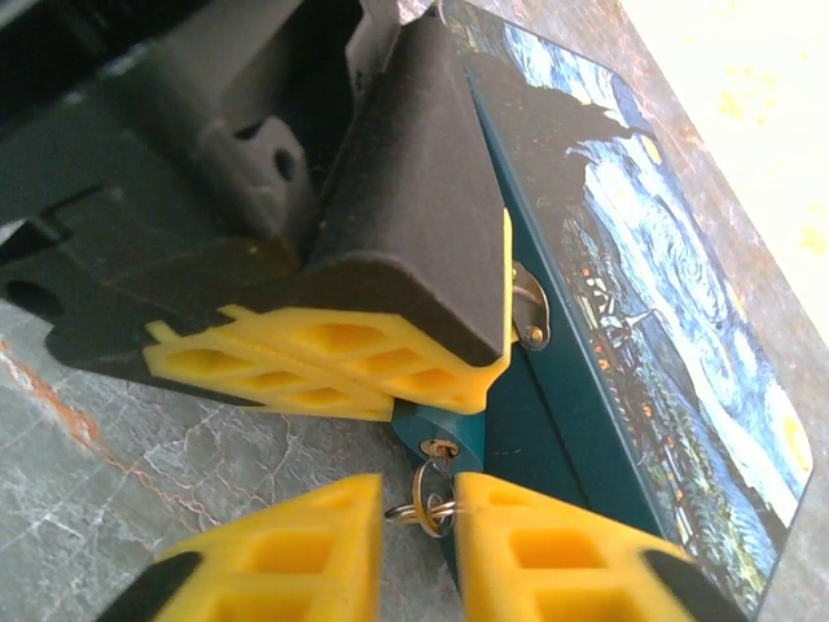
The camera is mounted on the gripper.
lateral correction for the metal hasp located at (531,310): right
